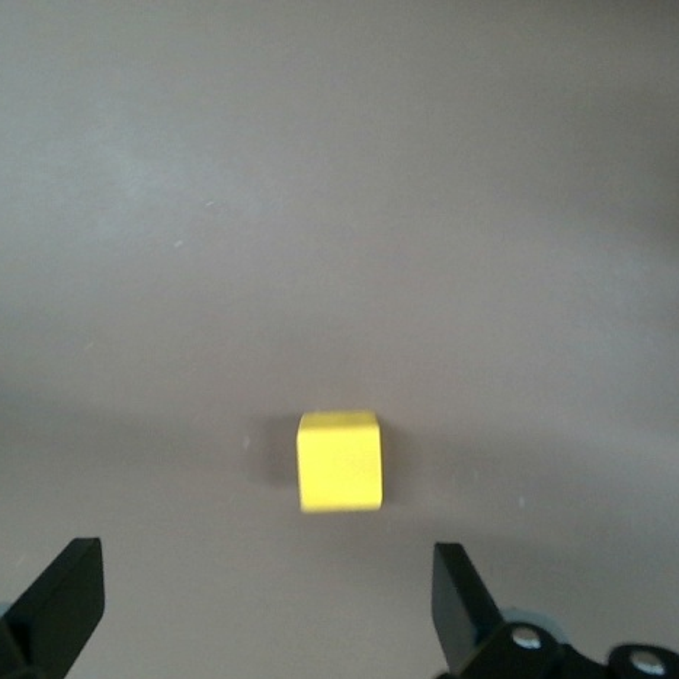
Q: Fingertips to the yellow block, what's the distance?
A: approx. 18.1 cm
